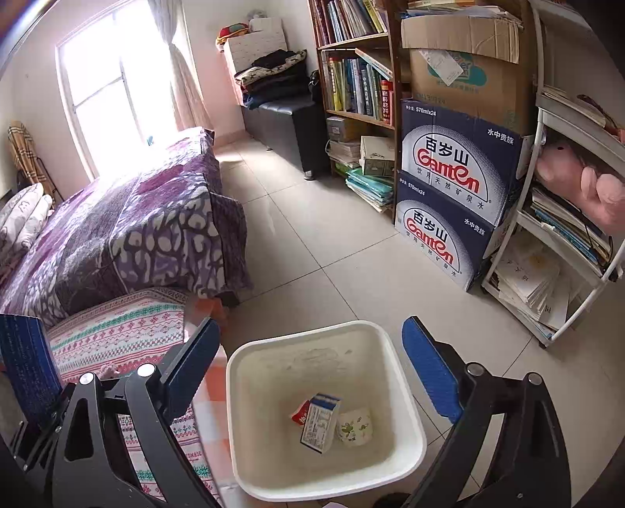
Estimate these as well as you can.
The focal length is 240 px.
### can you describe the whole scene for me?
it's a bright bedroom with a bed by the window, pale floor tiles, and shelves and stacked boxes along the right side. in front there's an open white bin with a few bits of trash in it, between the dark gripper's blue-padded fingers.

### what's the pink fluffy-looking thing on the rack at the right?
it looks like a stuffed toy.

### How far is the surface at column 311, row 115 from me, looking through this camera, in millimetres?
approximately 969 mm

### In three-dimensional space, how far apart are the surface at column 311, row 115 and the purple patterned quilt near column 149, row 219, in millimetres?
approximately 842 mm

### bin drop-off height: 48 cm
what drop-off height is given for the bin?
the bin drop-off height is given as 48 cm.

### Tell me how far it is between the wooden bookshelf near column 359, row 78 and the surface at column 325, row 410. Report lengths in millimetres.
approximately 1023 mm

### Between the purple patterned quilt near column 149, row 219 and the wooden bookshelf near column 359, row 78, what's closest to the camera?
the purple patterned quilt

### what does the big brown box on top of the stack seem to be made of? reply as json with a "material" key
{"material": "cardboard"}

